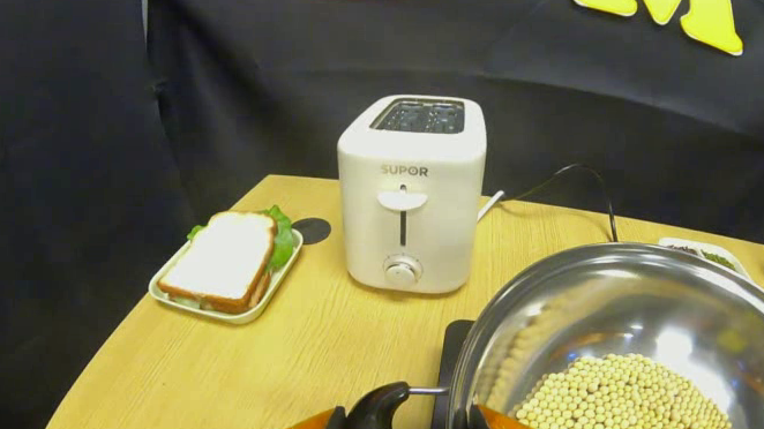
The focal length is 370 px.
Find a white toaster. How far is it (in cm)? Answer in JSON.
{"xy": [413, 144], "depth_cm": 25.6}
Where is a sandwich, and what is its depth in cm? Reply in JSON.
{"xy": [218, 277], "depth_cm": 28.4}
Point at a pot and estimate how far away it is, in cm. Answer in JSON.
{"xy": [603, 300], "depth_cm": 22.0}
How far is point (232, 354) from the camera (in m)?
0.263
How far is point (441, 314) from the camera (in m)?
0.323
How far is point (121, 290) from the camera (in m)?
0.484
